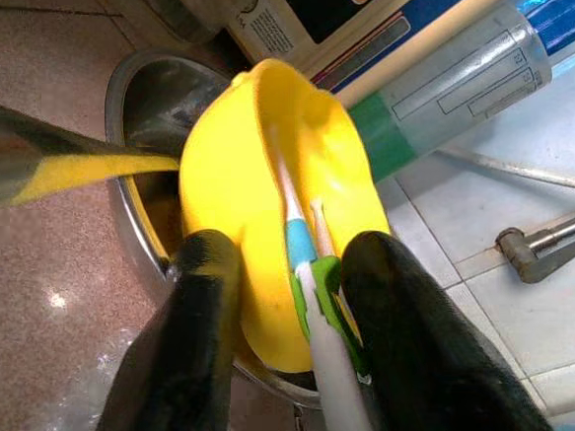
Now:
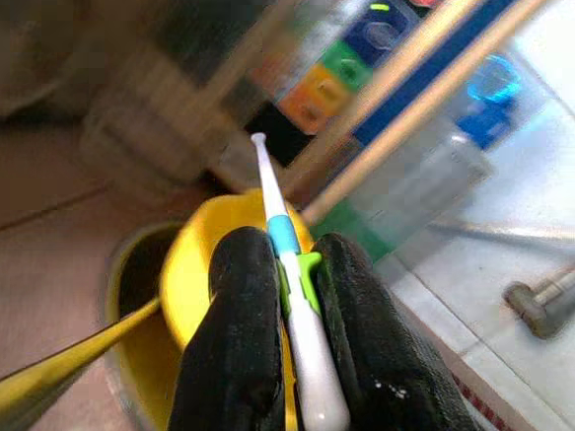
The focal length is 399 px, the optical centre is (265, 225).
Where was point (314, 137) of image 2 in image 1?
[362, 8]
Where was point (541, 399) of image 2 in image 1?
[504, 342]
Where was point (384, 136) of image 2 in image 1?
[442, 19]
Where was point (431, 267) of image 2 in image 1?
[432, 200]
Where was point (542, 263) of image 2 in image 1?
[546, 211]
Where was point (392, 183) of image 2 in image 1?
[437, 79]
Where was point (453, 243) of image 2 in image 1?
[460, 177]
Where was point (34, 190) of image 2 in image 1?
out of view
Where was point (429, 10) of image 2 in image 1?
out of view
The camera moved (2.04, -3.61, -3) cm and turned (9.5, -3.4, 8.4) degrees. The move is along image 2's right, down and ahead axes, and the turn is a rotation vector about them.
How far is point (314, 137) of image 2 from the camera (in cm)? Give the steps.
In image 1: (362, 8)
Lens distortion: small
Without the rotation = (362, 8) rotated by (-9.5, 3.4, -8.4) degrees = (353, 72)
Shift in y = 72 - 137 = -65 px
Pixels from centre = 72 - 225 = -153 px
Depth = (focal length × move down - pixels from centre × move ahead) / shift = (399 × (-3.61) - (-153) × (-3)) / (-65) = (-1440.39 - 459) / (-65) = -1899.39 / (-65) = 29.2 cm
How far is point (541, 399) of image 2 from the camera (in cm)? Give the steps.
In image 1: (504, 342)
Lens distortion: small
Without the rotation = (504, 342) rotated by (-9.5, 3.4, -8.4) degrees = (575, 382)
Shift in x = 575 - 541 = 34 px
Pixels from centre = 575 - 265 = 310 px
Depth = (focal length × move right - pixels from centre × move ahead) / shift = (399 × 2.04 - 310 × (-3)) / 34 = (813.96 - (-930)) / 34 = 1743.96 / 34 = 51.3 cm
